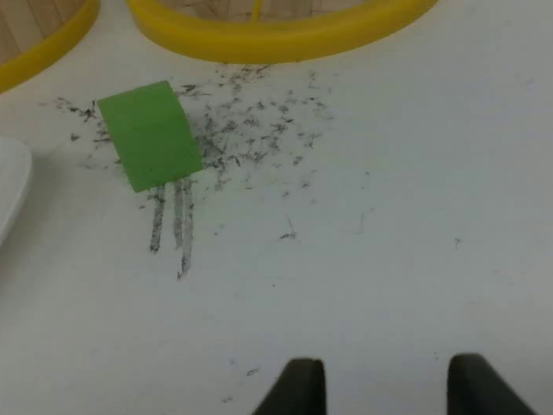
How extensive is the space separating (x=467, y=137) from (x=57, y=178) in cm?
20.7

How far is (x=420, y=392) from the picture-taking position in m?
0.243

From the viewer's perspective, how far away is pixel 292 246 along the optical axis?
308mm

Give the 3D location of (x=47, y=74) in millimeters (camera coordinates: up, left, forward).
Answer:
(81, 139, 454)

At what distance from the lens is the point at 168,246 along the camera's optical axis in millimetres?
321

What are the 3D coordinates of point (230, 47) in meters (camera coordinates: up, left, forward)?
(0.094, 0.027, 0.425)

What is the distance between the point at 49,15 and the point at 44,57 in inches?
0.99

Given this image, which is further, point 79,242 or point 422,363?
point 79,242

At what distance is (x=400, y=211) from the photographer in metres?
0.313

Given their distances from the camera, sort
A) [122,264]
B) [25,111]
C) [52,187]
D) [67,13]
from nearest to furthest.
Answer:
[122,264], [52,187], [25,111], [67,13]

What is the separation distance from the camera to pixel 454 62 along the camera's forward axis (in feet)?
1.303

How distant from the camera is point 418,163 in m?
0.336

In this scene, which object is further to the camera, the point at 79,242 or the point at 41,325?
the point at 79,242

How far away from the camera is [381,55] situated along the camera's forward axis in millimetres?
414

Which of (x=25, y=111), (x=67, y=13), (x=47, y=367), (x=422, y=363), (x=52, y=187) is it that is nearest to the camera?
(x=422, y=363)

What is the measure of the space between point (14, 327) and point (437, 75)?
0.812 feet

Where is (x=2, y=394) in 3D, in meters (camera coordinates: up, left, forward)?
(-0.069, 0.100, 0.274)

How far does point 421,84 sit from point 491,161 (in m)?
0.077

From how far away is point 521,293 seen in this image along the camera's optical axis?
268 mm

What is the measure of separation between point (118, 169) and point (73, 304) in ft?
0.294

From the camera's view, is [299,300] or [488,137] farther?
[488,137]

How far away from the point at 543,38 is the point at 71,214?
0.277 metres

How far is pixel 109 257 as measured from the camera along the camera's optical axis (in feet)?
1.055
